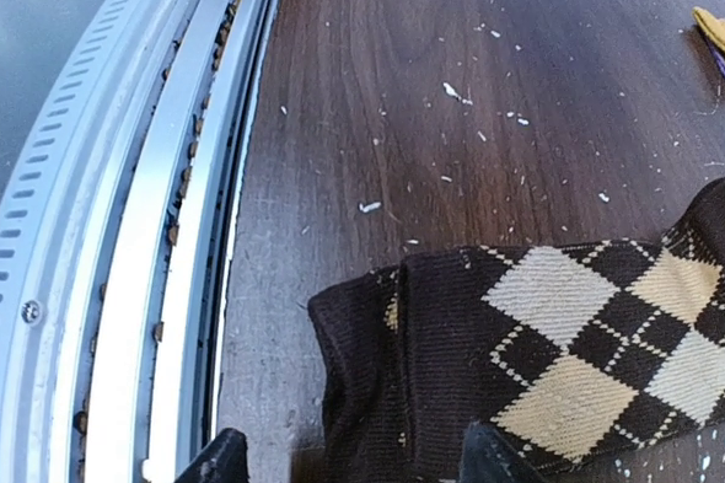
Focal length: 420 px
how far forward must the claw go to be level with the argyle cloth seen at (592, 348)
Looks like 32 mm.
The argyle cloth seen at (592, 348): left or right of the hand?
It's right for the argyle cloth seen at (592, 348).
